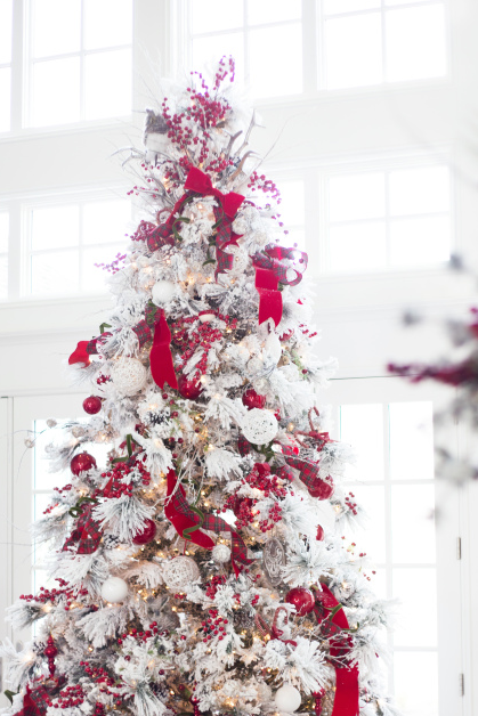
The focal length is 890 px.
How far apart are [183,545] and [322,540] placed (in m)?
0.46

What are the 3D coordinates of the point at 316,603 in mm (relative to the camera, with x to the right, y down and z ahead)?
(243, 769, 2751)

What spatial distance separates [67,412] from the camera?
4.29m

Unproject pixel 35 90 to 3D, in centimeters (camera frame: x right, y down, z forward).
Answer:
(-105, -138, 473)

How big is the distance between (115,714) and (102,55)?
328 centimetres

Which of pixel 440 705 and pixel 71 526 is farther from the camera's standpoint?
pixel 440 705

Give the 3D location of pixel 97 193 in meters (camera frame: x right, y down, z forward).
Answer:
(-0.70, -0.82, 4.51)

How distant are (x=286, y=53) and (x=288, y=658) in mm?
2965

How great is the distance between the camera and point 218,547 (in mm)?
2696

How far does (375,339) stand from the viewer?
13.0 feet

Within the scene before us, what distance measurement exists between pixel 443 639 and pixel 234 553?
1455mm

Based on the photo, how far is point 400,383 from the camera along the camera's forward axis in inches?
155

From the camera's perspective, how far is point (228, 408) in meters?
2.75

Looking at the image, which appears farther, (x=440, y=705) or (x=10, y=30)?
(x=10, y=30)

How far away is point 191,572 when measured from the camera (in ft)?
8.88

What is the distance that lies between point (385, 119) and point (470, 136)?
0.44 meters

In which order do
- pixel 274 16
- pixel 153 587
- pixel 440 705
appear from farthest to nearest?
pixel 274 16 > pixel 440 705 > pixel 153 587

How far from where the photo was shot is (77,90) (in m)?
4.66

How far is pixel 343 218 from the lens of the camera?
4.21m

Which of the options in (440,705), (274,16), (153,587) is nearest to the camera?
(153,587)

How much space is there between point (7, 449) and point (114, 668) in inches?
74.8

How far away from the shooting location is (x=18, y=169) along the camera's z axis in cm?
459
